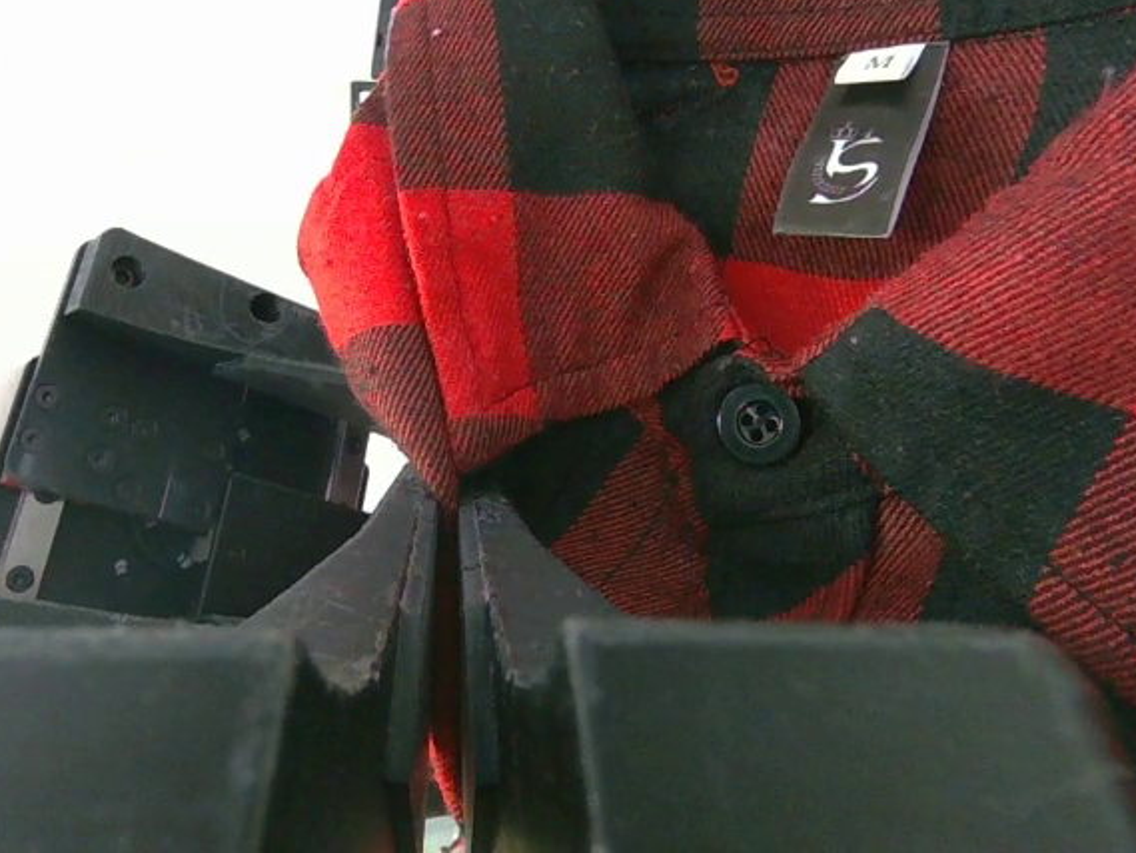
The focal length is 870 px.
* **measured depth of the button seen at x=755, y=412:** 13.0 cm
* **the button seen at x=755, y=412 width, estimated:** 1.2 cm
